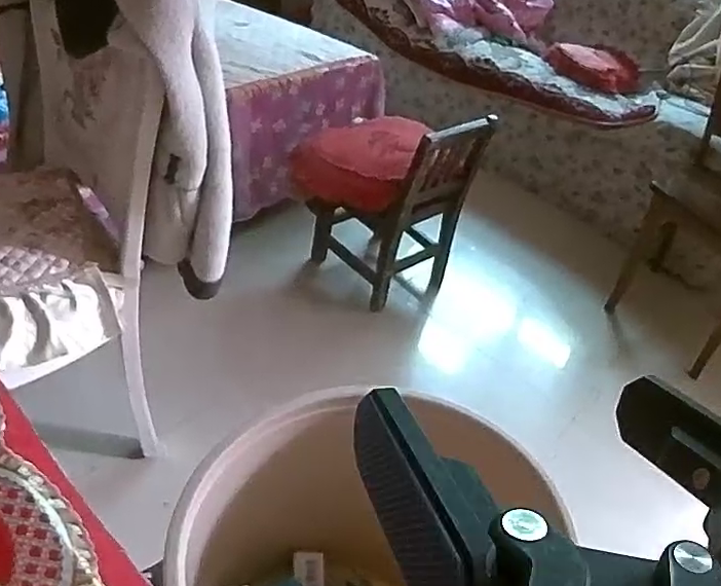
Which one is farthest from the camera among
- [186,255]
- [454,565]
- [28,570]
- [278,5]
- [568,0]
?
[278,5]

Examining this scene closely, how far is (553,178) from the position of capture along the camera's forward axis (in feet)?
7.17

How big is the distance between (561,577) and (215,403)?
49.94 inches

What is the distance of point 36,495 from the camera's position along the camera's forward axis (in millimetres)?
291

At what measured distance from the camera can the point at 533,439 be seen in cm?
139.7

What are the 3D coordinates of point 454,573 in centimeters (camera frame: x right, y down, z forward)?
(1.5, 3.9, 8.3)

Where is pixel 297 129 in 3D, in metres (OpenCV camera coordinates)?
(-0.170, -0.462, 1.751)

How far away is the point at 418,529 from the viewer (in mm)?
96

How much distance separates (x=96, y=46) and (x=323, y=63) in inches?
46.04

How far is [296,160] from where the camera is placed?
4.963ft

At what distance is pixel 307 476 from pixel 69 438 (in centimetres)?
84.5

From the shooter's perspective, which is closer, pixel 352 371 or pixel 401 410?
pixel 401 410

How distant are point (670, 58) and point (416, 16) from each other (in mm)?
1067

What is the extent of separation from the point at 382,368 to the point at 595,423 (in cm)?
55.8

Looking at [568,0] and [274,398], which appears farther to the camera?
[568,0]

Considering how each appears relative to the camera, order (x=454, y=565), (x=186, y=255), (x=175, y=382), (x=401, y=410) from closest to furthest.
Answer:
(x=454, y=565)
(x=401, y=410)
(x=186, y=255)
(x=175, y=382)

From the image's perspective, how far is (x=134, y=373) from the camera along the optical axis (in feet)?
3.29

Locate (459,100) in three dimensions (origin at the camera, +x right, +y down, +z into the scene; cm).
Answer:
(39.7, -69.8, 228.6)

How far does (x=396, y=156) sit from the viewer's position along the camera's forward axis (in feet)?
4.86

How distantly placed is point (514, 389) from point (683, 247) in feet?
3.13

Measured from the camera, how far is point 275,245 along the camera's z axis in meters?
1.75

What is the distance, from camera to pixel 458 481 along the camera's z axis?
10.0 cm

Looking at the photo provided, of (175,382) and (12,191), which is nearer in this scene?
(12,191)
